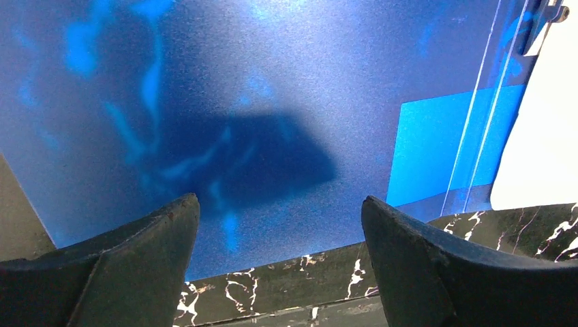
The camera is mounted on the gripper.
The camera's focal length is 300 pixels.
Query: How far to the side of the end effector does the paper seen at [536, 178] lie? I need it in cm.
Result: 19.5 cm right
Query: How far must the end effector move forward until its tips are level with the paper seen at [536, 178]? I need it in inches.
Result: 2.1 in
